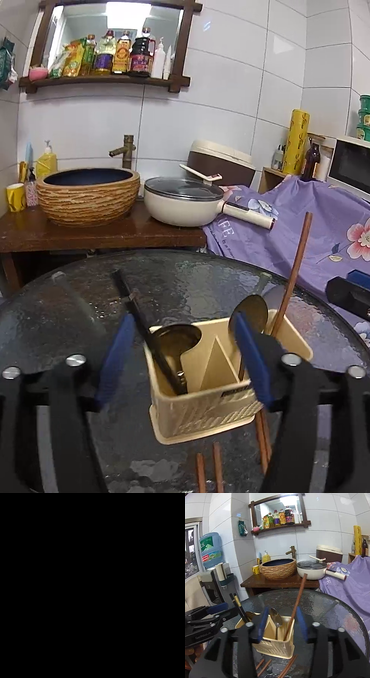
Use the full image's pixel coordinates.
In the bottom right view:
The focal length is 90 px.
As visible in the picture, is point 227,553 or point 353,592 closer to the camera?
point 353,592

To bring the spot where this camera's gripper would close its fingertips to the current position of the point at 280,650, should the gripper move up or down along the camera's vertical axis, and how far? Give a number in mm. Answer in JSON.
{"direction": "down", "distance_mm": 134}

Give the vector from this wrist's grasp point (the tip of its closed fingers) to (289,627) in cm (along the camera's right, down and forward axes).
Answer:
(1.9, 6.1, 5.7)

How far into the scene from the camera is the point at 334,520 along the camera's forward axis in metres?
0.67

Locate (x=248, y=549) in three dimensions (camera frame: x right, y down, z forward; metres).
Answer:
(-0.378, -0.465, 1.013)

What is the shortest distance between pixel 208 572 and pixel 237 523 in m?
0.62

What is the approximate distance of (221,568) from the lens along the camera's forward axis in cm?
71.1

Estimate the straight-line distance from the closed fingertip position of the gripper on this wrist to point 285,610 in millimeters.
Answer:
341

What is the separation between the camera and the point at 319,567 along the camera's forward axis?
62.1 centimetres

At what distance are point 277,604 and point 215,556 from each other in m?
0.83

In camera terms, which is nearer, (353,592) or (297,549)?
(353,592)

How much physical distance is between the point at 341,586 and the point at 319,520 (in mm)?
823

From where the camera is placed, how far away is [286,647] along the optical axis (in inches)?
6.38

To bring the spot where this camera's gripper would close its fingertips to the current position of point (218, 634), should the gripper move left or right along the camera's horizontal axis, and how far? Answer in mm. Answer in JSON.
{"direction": "left", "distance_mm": 62}

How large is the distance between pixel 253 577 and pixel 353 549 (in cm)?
131.0

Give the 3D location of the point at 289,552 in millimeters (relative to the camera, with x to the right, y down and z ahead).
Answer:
(131, -368, 935)

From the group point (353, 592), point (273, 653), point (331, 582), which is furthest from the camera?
point (331, 582)

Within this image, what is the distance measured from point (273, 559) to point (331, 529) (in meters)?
0.88

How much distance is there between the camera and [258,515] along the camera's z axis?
0.91 meters

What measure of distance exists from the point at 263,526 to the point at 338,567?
0.95 metres

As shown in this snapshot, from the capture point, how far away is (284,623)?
20.3 centimetres

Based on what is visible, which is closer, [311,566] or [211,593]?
[311,566]

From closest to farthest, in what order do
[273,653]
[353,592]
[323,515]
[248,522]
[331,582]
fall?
[273,653] → [353,592] → [331,582] → [323,515] → [248,522]

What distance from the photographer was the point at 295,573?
91.8 cm

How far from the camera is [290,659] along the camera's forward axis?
208 mm

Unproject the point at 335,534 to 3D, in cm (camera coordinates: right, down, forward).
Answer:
(69.9, -62.6, 76.0)

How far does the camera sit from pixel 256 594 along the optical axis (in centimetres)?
98.9
